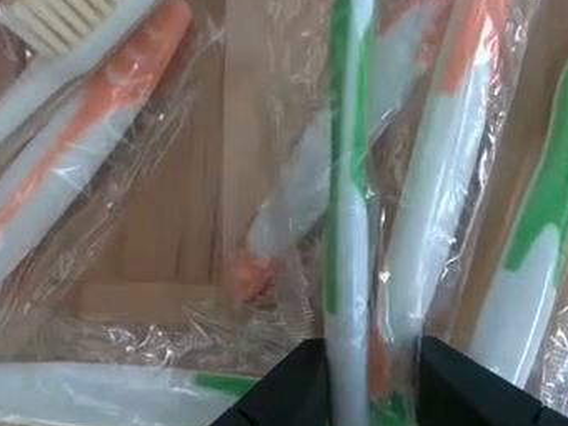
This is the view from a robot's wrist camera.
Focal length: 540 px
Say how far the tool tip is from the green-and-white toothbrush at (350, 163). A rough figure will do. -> Approximately 4 centimeters.
